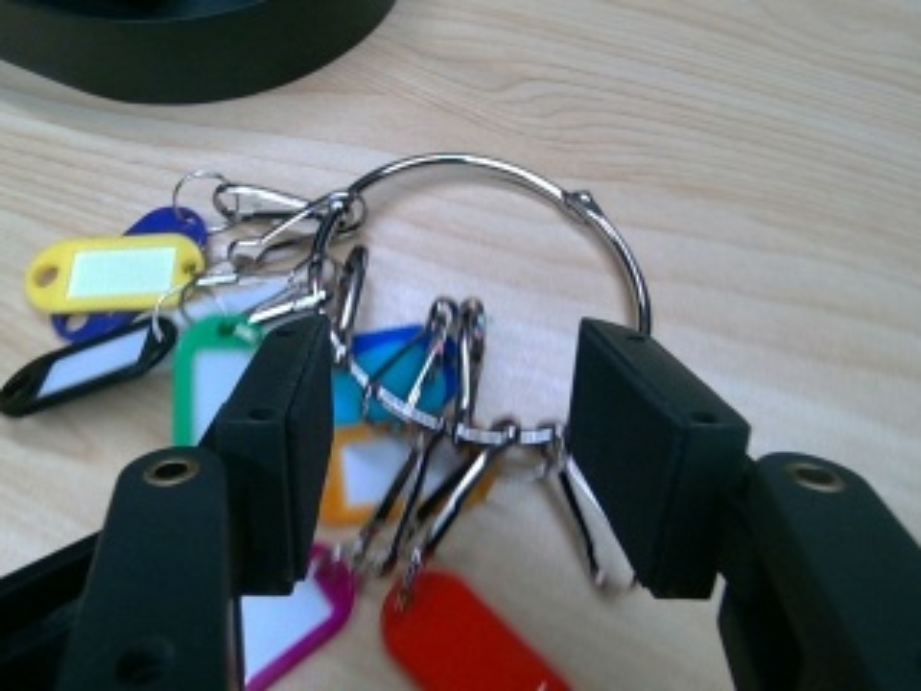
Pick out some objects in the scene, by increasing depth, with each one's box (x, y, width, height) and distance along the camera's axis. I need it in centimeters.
1. red key tag: [380, 570, 190, 121]; 12.8 cm
2. blue key tag: [242, 544, 115, 147]; 13.0 cm
3. green key tag: [173, 314, 89, 132]; 13.6 cm
4. yellow key tag: [26, 233, 178, 81]; 16.2 cm
5. blue key tag: [52, 207, 155, 136]; 17.0 cm

